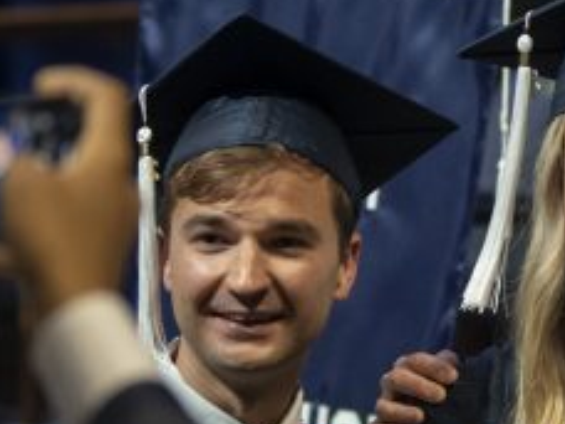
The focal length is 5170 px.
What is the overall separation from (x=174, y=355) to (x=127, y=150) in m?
3.13

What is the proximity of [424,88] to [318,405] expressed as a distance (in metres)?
0.56

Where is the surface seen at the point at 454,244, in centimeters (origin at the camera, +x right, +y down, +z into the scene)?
(28, 5, 850)

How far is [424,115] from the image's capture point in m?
6.93

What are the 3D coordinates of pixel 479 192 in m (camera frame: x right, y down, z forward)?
(0.32, -0.03, 8.50)

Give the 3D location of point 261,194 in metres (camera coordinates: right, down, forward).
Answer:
(-0.03, -0.02, 6.52)

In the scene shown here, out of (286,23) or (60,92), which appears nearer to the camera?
(60,92)

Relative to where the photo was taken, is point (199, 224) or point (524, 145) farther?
point (524, 145)

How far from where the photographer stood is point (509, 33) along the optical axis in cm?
714

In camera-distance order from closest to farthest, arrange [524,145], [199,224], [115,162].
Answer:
[115,162] < [199,224] < [524,145]

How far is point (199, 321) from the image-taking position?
6388 millimetres

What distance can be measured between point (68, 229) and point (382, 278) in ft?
17.6

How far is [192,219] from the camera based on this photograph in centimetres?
655

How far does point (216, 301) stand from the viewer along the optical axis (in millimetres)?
6364

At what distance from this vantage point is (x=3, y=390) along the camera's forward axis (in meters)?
14.4

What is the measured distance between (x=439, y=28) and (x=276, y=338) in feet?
7.80

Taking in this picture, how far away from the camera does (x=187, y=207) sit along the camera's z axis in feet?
21.6

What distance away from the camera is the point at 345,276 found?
6700mm

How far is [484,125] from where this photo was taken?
337 inches

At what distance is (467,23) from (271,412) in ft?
7.55

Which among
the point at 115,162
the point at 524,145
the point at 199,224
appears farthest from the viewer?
the point at 524,145

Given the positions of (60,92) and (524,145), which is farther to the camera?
(524,145)

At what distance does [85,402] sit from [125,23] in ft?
52.0
